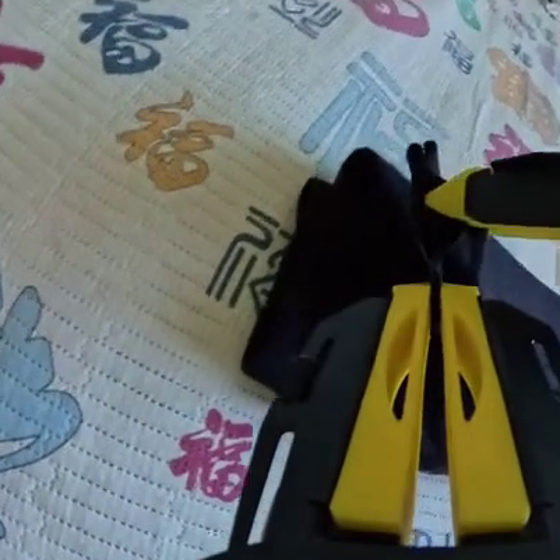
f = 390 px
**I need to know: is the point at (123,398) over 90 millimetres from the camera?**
yep

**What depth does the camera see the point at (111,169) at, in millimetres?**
224 millimetres

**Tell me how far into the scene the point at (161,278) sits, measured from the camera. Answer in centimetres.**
21.8 centimetres

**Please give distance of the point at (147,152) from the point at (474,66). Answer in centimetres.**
42.3 centimetres

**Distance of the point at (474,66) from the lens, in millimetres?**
422 millimetres

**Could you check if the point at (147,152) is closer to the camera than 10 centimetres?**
nope

